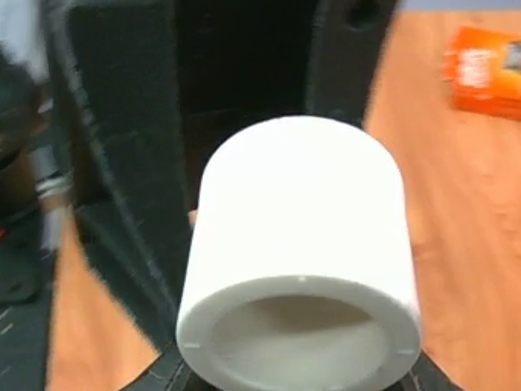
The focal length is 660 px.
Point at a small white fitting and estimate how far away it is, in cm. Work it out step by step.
Position in the image: (297, 333)
Edge pixels: (186, 279), (409, 250)
Size in the image = sqrt((409 - 186)^2 + (279 - 250)^2) = 225 px
Physical size ≈ 3.2 cm
Depth = focal length * physical size / size in the image = 660 * 3.2 / 225 = 9.4 cm
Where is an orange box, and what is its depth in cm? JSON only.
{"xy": [508, 70], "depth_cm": 64.5}
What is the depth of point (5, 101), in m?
0.432
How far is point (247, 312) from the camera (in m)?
0.100
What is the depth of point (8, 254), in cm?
50.8
